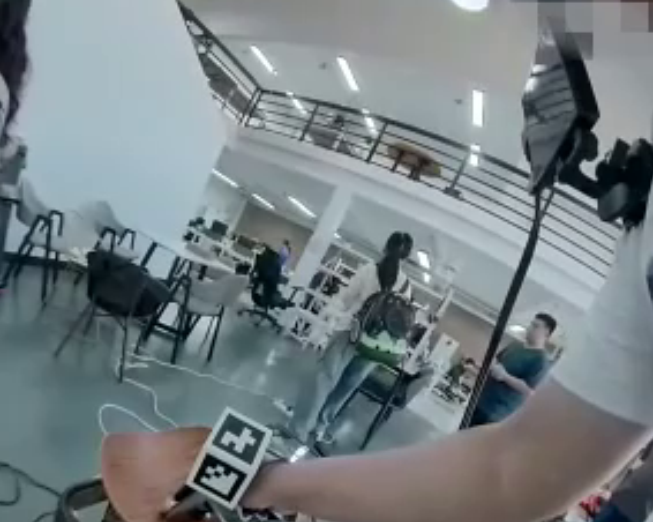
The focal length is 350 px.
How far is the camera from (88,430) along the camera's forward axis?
1196 millimetres

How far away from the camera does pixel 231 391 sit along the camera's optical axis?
93.29 inches

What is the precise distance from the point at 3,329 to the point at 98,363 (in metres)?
0.630

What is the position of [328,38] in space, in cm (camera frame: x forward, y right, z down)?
(580.3, 15.3, -379.0)

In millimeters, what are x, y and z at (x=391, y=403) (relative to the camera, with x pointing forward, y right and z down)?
(2675, 553, 1115)

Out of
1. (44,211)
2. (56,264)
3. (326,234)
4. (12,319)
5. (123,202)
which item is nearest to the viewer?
(12,319)

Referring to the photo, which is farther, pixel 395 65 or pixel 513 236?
pixel 395 65

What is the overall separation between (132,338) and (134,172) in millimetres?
1817

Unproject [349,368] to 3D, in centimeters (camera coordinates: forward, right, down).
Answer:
(242.9, 18.1, 75.4)

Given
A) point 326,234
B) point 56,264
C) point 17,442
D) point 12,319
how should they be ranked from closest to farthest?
point 17,442 → point 12,319 → point 56,264 → point 326,234

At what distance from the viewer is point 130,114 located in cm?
297.3

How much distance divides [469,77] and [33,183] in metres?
5.820

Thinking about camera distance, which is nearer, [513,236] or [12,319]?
[12,319]

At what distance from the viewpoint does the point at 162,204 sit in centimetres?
371.8

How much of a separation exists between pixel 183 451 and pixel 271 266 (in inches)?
165.21

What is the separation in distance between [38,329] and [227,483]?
86.84 inches

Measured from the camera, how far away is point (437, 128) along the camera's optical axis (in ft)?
20.379

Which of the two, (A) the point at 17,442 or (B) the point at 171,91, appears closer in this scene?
(A) the point at 17,442

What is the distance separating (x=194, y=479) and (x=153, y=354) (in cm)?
227.4

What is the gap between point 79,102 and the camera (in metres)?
2.482

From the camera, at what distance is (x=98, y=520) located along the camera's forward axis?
1.146ft

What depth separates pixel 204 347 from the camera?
113.99 inches

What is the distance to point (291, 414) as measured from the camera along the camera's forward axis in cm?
243.9
